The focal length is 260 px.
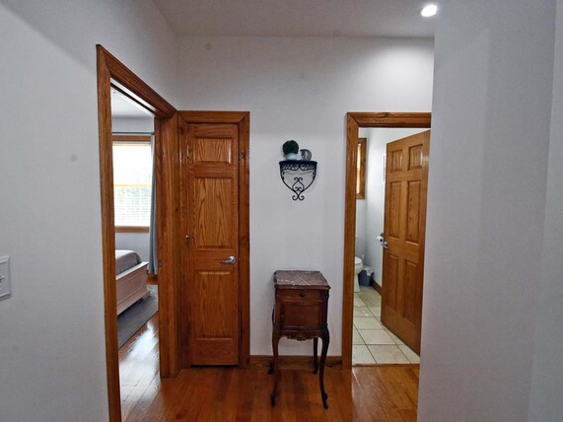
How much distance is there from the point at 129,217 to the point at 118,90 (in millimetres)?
3682

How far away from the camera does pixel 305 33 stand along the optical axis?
2156 mm

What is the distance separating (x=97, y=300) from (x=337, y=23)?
2440 mm

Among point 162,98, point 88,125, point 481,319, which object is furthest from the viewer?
point 162,98

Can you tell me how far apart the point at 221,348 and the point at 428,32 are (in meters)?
3.25

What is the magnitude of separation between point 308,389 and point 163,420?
3.49 feet

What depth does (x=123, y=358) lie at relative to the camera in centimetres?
244

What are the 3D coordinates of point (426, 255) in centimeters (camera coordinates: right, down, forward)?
(69, 21, 121)

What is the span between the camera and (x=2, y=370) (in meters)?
0.79

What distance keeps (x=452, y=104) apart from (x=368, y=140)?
357 centimetres

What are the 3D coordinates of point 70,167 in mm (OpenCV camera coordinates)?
(-859, -179, 1060)

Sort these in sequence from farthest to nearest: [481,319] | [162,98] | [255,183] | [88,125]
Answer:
1. [255,183]
2. [162,98]
3. [88,125]
4. [481,319]

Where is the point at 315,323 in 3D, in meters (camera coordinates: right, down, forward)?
(0.26, 0.86, 1.94)

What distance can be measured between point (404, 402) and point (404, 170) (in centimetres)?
204

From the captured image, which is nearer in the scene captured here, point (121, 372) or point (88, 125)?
point (88, 125)

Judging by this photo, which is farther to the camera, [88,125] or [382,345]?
[382,345]

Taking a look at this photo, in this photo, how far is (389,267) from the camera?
2.89 meters

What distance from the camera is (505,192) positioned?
0.76 m

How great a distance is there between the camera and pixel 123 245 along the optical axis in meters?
4.64

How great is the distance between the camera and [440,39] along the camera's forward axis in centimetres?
110

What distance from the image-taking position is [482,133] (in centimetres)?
84

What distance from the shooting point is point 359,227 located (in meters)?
4.57

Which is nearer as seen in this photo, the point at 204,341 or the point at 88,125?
the point at 88,125
